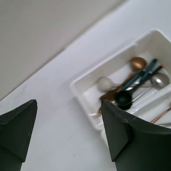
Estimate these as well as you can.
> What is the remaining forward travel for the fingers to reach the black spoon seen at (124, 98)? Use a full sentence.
The approach-axis offset between the TCP and the black spoon seen at (124, 98) is 13.7 cm.
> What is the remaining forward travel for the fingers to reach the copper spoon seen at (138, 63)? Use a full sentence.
The approach-axis offset between the TCP and the copper spoon seen at (138, 63) is 23.4 cm.
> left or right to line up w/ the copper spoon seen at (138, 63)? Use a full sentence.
Measured against the claw, the copper spoon seen at (138, 63) lies right.
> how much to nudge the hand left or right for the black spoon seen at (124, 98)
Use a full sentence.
To line the gripper up with the black spoon seen at (124, 98), it needs to move 14.7 cm to the right.
